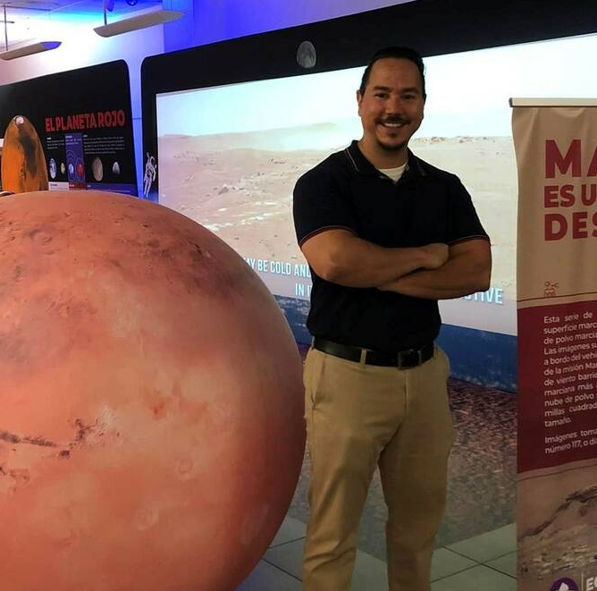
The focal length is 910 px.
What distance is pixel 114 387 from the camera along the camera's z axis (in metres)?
2.37

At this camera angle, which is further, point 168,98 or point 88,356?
point 168,98

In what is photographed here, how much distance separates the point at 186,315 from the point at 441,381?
0.75 m

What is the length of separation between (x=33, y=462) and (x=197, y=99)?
7499 millimetres

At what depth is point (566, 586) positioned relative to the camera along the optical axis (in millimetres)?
2730

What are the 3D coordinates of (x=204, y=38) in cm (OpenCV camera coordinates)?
(-104, -284, 1023)

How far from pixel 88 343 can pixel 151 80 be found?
8.01 metres

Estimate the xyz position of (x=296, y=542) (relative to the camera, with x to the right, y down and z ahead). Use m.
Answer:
(-0.01, 1.03, 3.74)

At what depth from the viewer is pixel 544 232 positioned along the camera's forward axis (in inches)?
103

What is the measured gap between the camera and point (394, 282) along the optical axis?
2.44 meters

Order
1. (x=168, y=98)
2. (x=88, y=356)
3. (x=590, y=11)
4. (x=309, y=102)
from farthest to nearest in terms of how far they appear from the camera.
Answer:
(x=168, y=98) → (x=309, y=102) → (x=590, y=11) → (x=88, y=356)

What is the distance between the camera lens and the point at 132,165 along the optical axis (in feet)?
34.9

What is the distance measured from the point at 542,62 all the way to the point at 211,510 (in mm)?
4591

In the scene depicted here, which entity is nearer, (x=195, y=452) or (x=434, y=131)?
(x=195, y=452)

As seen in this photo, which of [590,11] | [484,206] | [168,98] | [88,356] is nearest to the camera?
[88,356]

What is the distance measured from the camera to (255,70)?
8.55 m

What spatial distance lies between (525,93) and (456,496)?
3.21 metres

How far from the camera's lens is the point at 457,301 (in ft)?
22.8

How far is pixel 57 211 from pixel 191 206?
277 inches

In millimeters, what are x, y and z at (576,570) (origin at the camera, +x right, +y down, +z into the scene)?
(861, 851, 2747)

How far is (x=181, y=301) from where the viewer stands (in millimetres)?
2557

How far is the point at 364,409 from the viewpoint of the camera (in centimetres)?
243

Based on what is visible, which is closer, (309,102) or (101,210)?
(101,210)
